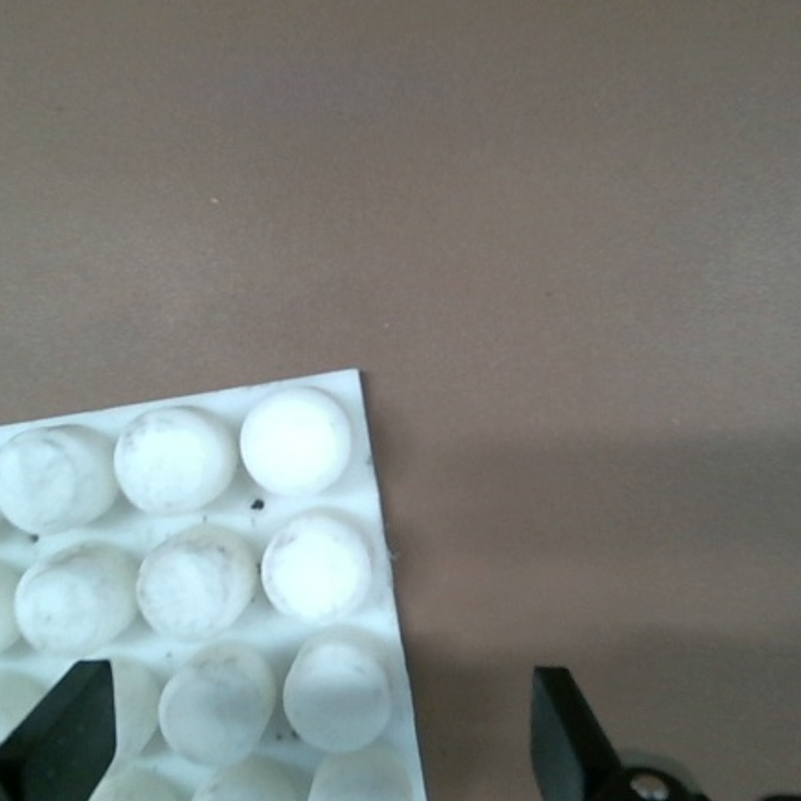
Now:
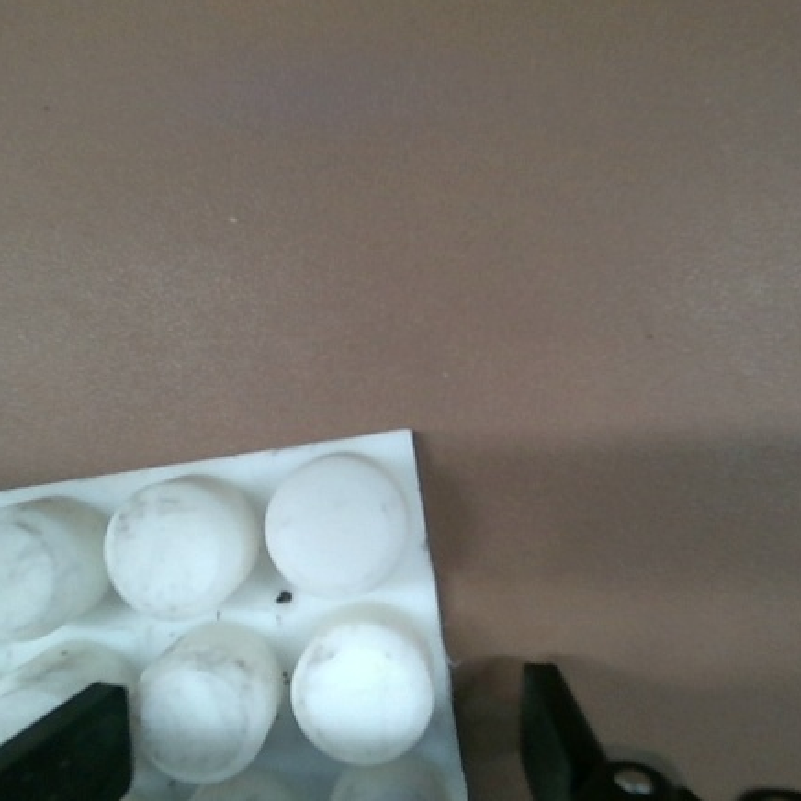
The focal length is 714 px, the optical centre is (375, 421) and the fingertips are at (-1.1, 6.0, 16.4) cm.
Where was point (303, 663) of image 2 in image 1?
[270, 548]
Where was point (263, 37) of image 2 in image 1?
[239, 49]
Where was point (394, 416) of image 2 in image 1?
[344, 358]
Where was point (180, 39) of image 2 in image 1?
[170, 50]
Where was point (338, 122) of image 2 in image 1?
[300, 120]
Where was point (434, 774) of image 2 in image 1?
[375, 638]
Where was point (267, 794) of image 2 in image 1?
[244, 656]
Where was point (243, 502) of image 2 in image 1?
[223, 428]
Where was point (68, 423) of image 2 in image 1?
[81, 367]
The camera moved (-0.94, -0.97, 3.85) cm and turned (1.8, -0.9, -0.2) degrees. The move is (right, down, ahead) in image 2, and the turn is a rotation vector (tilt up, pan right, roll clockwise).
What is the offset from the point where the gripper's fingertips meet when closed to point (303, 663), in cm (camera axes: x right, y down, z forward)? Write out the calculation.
Match in image 1: (270, 548)
Lens distortion: small
Corrected for the turn = (270, 548) rotated by (-1.8, 0.9, 0.2) degrees = (280, 571)
Disparity in y = 571 - 663 = -92 px
Pixels from centre = 571 - 421 = 150 px
Depth = (focal length * move down - pixels from centre * move ahead) / disparity = (714 * (-0.97) - 150 * 3.85) / (-92) = (-692.58 - 577.5) / (-92) = -1270.08 / (-92) = 13.8 cm
Right of the camera = (x - centre x) * depth / focal length = (303 - 375) * 13.8 / 714 = -1.4 cm
Down from the camera = (y - centre y) * depth / focal length = (663 - 421) * 13.8 / 714 = 4.7 cm
From the fingertips = (right, down, depth) - fingertips = (-1.4, 4.7, 13.8) - (-1.1, 6.0, 16.4) = (-0.3, -1.3, -2.6) cm
Would closing now pinch that exact spot? maybe
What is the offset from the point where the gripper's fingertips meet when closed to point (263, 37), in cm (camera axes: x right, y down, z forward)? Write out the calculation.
Match in image 1: (239, 49)
Lens distortion: small
Corrected for the turn = (239, 49) rotated by (-1.8, 0.9, 0.2) degrees = (254, 78)
Disparity in y = 78 - 37 = 41 px
Pixels from centre = 78 - 421 = -343 px
Depth = (focal length * move down - pixels from centre * move ahead) / disparity = (714 * (-0.97) - (-343) * 3.85) / 41 = (-692.58 - (-1320.55)) / 41 = 627.97 / 41 = 15.3 cm
Right of the camera = (x - centre x) * depth / focal length = (263 - 375) * 15.3 / 714 = -2.4 cm
Down from the camera = (y - centre y) * depth / focal length = (37 - 421) * 15.3 / 714 = -8.2 cm
From the fingertips = (right, down, depth) - fingertips = (-2.4, -8.2, 15.3) - (-1.1, 6.0, 16.4) = (-1.3, -14.2, -1.1) cm
Would closing now pinch that exact spot? no
